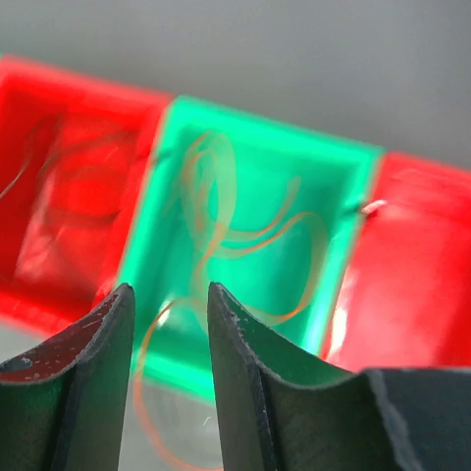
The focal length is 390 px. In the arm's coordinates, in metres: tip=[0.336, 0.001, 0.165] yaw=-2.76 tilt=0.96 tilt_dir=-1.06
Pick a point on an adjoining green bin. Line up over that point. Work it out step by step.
Adjoining green bin: pixel (294, 182)
Where the gripper would land: (210, 280)
Gap right in the image ≈ 0.064 m
Gap up in the image ≈ 0.073 m
Image right, in the arm's axes = (cos(yaw), sin(yaw)) = (cos(-2.76), sin(-2.76)) = (-0.928, -0.372)
Image up, in the arm's axes = (-sin(yaw), cos(yaw)) = (0.372, -0.928)
Move = gap right · image right + gap up · image up = 0.064 · (-0.928, -0.372) + 0.073 · (0.372, -0.928) = (-0.032, -0.092) m
Target = tip + move = (0.336, 0.001) + (-0.032, -0.092) = (0.304, -0.091) m
Length of the move = √((-0.032)² + (-0.092)²) = 0.097 m
Lined up before the move (within 0.02 m)? 0.097 ≥ 0.02, so no
